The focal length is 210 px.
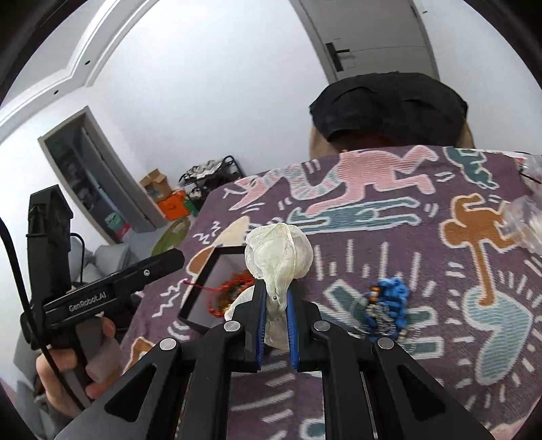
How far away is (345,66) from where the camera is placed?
1.056 metres

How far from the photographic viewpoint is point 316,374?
0.169m

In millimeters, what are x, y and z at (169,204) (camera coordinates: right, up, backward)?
(-1335, 357, -2401)

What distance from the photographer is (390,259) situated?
0.228 metres

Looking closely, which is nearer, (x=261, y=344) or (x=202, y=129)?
(x=261, y=344)

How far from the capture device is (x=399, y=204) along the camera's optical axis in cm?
28.3

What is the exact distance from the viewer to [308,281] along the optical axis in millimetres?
258

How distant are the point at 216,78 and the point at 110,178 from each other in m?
1.937

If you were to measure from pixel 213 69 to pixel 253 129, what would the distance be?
659mm

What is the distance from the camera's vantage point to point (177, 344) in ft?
0.215

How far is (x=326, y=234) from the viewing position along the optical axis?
0.998 ft

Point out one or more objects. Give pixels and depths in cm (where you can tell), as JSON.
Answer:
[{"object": "box", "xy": [217, 272], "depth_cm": 28.5}, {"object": "cream mesh pouch", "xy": [278, 248]}]

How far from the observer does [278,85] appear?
1298mm

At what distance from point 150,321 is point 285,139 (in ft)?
5.463

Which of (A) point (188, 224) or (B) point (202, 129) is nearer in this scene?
(B) point (202, 129)

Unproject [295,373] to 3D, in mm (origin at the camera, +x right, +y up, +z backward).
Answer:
(22, -144, -178)

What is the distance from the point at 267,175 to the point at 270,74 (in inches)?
51.72
